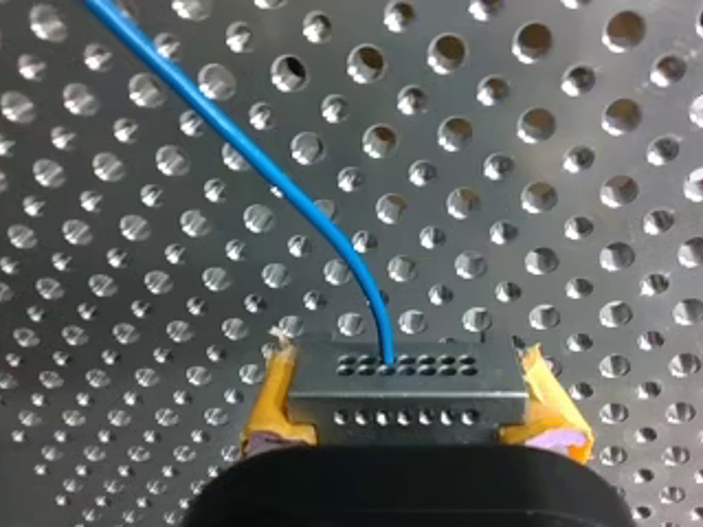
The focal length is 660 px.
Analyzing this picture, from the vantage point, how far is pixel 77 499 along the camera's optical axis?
0.969 ft

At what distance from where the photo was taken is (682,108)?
155 millimetres

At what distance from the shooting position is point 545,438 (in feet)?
0.383

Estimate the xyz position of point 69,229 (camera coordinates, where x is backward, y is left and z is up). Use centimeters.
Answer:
(-21.4, 8.8, 1.0)

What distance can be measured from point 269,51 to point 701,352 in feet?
0.489

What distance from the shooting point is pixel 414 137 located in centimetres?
17.3

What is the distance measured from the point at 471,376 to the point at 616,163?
0.077m

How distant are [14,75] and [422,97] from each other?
0.111 meters

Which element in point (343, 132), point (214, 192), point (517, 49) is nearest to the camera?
point (517, 49)

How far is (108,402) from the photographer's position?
25.5 centimetres

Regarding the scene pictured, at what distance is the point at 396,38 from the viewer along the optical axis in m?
0.161

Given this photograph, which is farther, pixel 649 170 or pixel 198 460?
pixel 198 460

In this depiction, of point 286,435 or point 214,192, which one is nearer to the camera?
point 286,435

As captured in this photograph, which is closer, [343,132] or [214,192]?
[343,132]

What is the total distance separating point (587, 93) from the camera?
158mm

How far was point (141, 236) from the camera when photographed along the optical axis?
21.0 centimetres

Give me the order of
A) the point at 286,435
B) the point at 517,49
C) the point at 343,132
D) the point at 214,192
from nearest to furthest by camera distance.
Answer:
the point at 286,435 → the point at 517,49 → the point at 343,132 → the point at 214,192

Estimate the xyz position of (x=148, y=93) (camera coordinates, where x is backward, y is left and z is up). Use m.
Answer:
(-0.184, 0.054, 0.046)

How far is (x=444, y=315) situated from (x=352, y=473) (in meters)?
0.120

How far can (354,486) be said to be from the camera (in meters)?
0.084

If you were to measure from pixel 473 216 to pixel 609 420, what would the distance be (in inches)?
3.48

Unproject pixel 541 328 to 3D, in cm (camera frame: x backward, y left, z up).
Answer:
(-19.8, -5.8, -2.0)

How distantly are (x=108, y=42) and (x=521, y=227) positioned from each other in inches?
4.67
